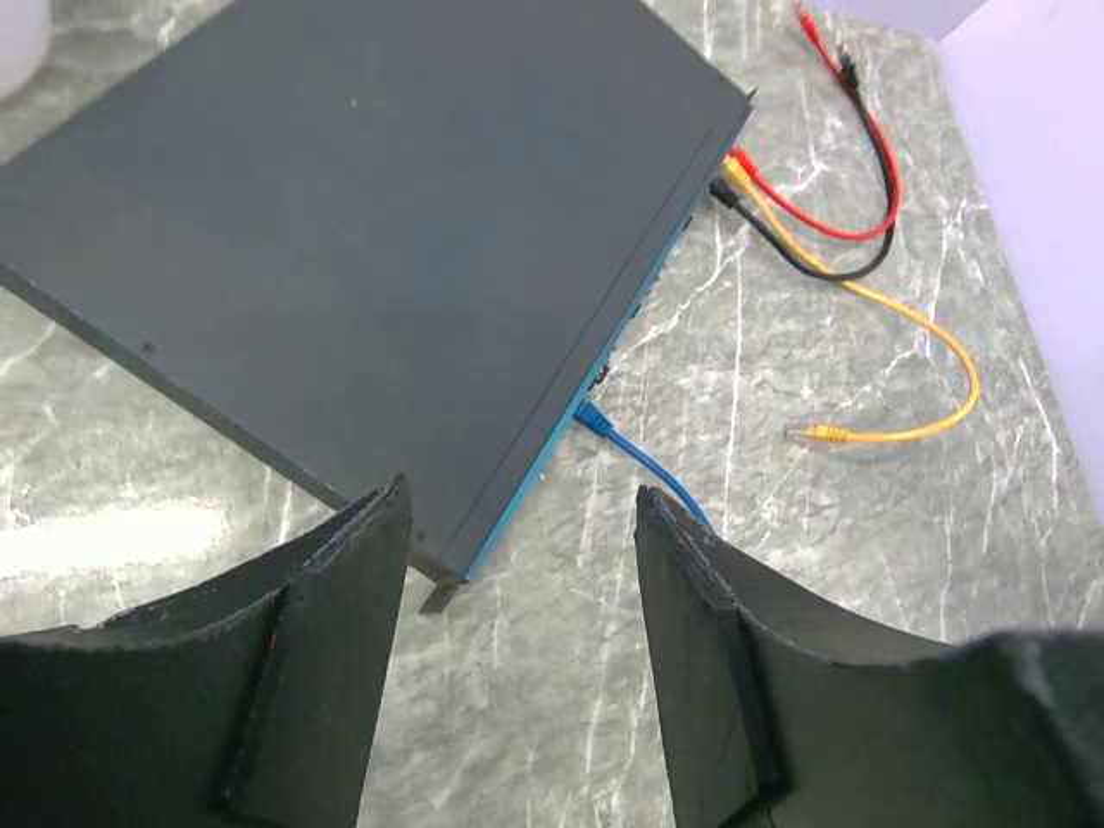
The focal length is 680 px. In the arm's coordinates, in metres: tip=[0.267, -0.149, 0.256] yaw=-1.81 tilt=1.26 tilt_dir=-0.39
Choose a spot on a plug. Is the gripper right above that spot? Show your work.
Plug: at (590, 420)
Going straight down, the gripper lands at: (344, 590)
Gap right in the picture ≈ 0.135 m
Gap up in the picture ≈ 0.110 m
Picture right, in the arm's axes = (cos(yaw), sin(yaw)) = (cos(-1.81), sin(-1.81)) = (-0.237, -0.972)
Picture up, in the arm's axes = (-sin(yaw), cos(yaw)) = (0.972, -0.237)
Move = gap right × picture right + gap up × picture up = 0.135 × (-0.237, -0.972) + 0.110 × (0.972, -0.237) = (0.075, -0.157) m
New position = tip + move = (0.267, -0.149) + (0.075, -0.157) = (0.342, -0.306) m
Length of the move = √(0.075² + (-0.157)²) = 0.174 m
Lined up (within 0.02 m)? 0.174 ≥ 0.02, so no
